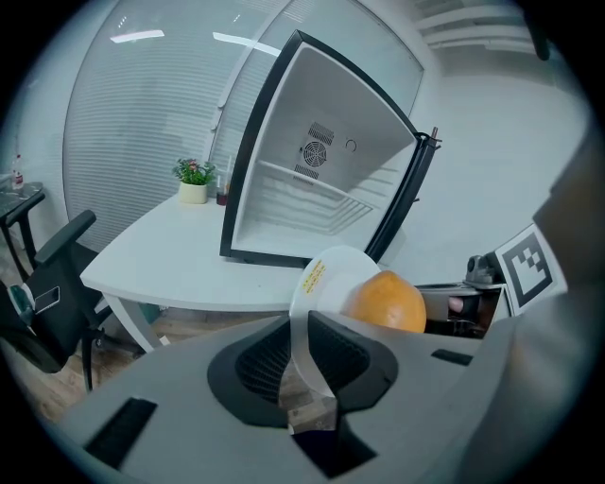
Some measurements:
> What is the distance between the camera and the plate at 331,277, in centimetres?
13.1
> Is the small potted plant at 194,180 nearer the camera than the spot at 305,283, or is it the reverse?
spot at 305,283
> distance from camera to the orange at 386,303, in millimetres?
104
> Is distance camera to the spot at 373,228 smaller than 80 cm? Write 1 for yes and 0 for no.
1
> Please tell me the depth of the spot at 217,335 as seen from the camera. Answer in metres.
0.066
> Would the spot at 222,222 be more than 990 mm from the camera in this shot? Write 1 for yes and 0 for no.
0
